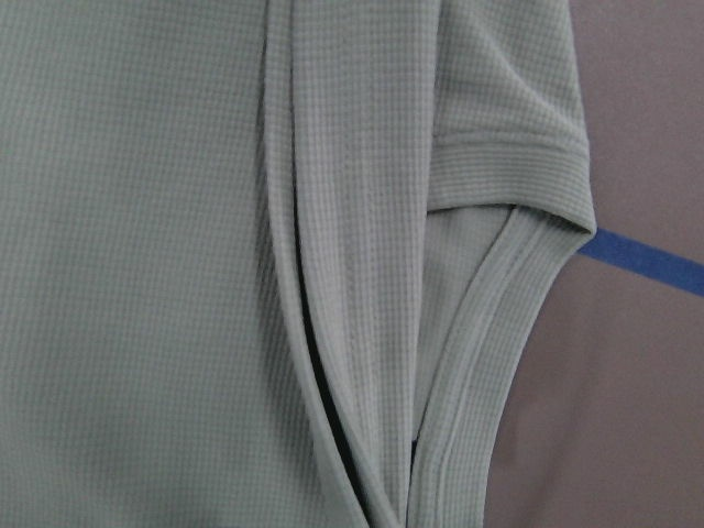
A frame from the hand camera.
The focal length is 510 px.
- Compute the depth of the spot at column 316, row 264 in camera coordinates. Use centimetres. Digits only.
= 14
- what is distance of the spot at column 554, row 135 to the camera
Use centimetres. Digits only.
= 15
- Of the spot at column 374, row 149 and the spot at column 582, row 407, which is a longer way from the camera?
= spot at column 582, row 407
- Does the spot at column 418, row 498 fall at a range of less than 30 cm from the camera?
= yes
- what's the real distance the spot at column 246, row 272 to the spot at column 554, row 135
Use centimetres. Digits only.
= 10
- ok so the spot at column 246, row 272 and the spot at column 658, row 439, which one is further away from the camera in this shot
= spot at column 658, row 439
